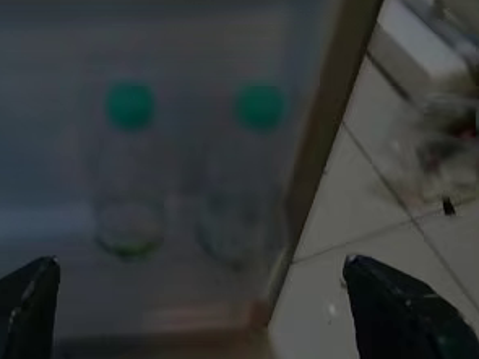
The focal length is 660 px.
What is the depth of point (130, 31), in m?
0.404
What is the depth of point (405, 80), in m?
1.047
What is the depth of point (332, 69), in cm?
40.9
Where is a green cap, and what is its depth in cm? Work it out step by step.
Position in the image: (258, 101)
Opposite edges: (236, 107), (283, 107)
Size in pixels = 283 - 236 = 47 px
Physical size ≈ 3.0 cm
Depth = focal length × physical size / size in pixels = 660 × 3.0 / 47 = 42.1 cm
